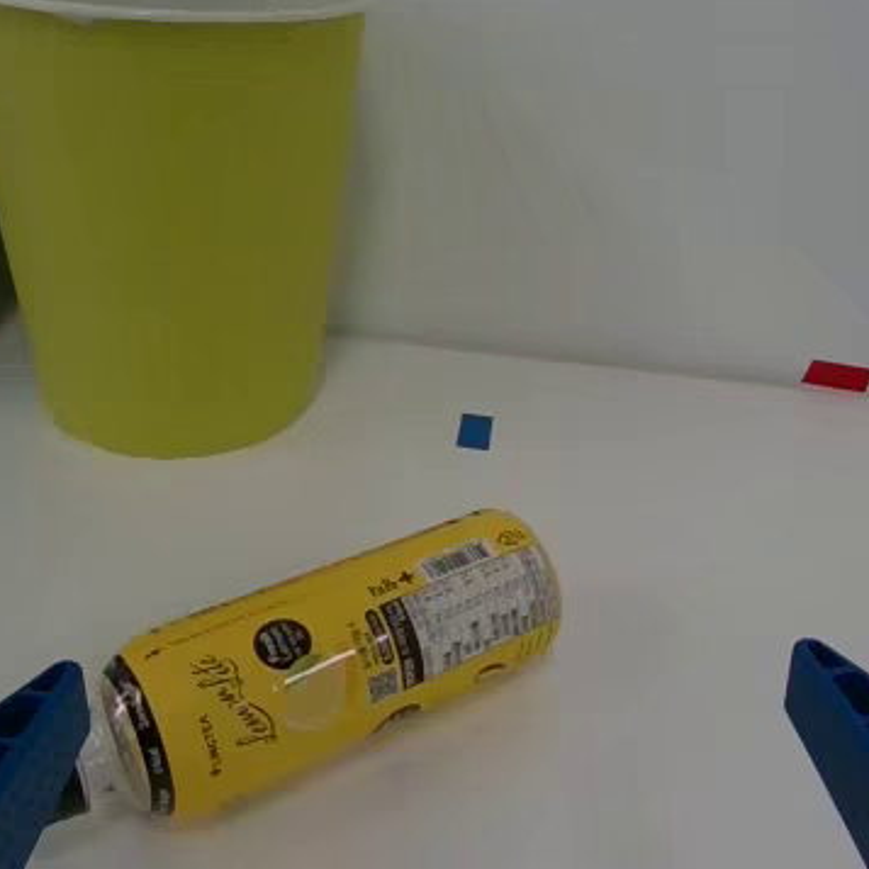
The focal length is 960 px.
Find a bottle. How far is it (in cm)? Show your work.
Location: (234, 702)
Edge pixels: (272, 588), (340, 750)
Apparent size = sqrt((340 - 272)**2 + (750 - 588)**2) = 176 px
Actual size ~ 6.0 cm
Distance from the camera = focal length * actual size / apparent size = 960 * 6.0 / 176 = 32.7 cm
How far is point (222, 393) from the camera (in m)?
0.497
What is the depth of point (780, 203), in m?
0.590
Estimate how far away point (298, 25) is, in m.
0.406
